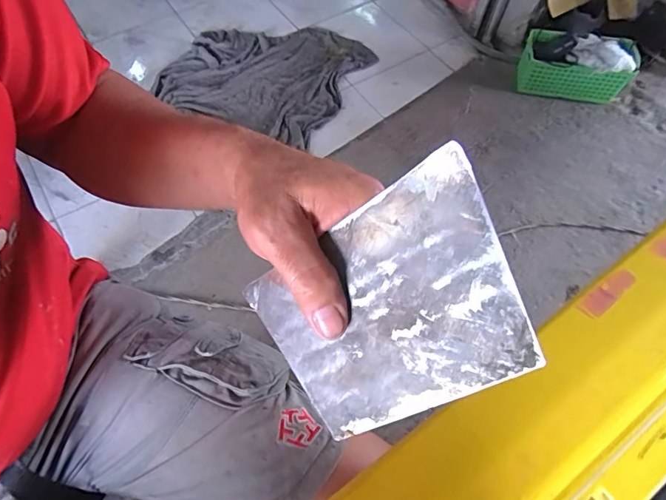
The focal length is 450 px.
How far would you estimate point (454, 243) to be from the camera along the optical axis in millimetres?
202

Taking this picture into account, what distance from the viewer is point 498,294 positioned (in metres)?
0.20

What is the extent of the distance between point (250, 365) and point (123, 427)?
0.12m

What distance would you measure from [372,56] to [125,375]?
1350mm

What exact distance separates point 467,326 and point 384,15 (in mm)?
1668

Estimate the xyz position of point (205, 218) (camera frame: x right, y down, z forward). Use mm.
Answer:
(-323, -79, 1122)

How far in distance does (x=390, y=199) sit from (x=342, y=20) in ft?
5.28

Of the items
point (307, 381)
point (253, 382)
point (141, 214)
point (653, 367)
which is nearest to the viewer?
point (307, 381)

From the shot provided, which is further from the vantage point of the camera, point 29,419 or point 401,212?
point 29,419

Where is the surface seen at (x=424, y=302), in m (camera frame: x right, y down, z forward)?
(0.041, 0.024, 0.210)

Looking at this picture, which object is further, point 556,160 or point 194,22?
point 194,22

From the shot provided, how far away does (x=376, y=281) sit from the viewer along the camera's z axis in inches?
8.77

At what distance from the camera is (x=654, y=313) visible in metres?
0.32

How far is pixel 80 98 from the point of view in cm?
33.1

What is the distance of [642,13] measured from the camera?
160.7 cm

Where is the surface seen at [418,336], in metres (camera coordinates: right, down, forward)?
(0.039, 0.040, 0.213)

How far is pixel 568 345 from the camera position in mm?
313

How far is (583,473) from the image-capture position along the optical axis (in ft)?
0.89

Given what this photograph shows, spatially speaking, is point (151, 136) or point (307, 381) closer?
point (307, 381)

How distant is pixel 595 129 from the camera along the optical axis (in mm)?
1394

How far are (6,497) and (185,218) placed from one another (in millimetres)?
826

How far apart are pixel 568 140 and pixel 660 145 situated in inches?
11.21

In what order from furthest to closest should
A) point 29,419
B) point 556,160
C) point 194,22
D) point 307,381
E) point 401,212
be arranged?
point 194,22, point 556,160, point 29,419, point 307,381, point 401,212
